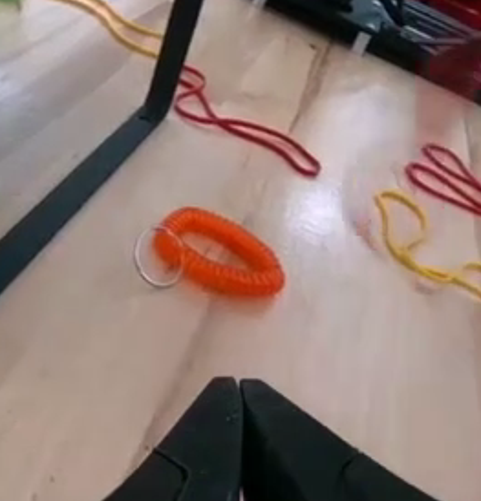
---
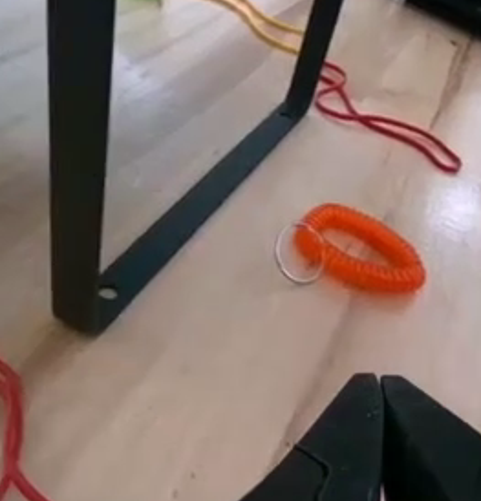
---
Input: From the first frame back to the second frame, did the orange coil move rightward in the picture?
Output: yes
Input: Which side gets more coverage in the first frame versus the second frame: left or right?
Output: right
